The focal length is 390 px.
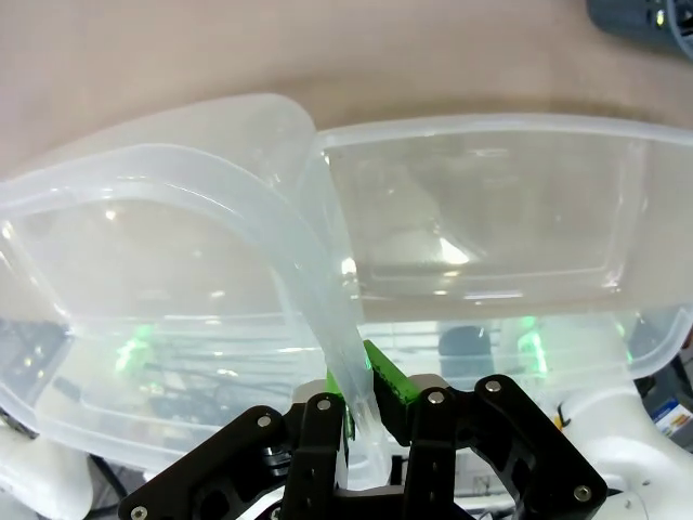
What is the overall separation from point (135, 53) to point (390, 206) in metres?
0.263

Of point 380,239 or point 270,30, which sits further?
point 380,239

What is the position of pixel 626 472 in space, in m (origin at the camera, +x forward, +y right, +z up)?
(0.301, 0.298, -0.218)

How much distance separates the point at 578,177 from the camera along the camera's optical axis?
28.4 centimetres

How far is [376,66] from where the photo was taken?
264mm

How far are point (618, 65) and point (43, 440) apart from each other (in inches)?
32.19

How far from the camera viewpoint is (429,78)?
0.865ft

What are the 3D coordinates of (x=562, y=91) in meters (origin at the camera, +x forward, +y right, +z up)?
(0.250, 0.166, 0.136)

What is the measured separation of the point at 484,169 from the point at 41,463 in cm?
67.6

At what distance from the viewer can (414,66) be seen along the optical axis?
10.26 inches

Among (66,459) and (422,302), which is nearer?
(422,302)

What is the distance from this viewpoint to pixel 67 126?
0.313m

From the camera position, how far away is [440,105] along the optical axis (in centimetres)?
27.4

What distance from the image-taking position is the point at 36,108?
0.304 meters

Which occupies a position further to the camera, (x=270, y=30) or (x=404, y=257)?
(x=404, y=257)

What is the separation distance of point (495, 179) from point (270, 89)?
0.193 metres

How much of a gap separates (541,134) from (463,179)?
7.5cm

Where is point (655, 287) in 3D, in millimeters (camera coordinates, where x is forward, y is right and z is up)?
(326, 328, -20)

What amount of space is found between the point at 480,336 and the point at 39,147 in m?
0.527

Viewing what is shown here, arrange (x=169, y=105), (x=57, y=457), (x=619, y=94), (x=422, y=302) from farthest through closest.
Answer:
(x=57, y=457) > (x=422, y=302) > (x=169, y=105) > (x=619, y=94)

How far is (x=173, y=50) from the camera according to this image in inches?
10.60

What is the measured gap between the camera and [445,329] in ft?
1.277

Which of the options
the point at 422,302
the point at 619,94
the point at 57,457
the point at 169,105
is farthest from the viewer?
the point at 57,457
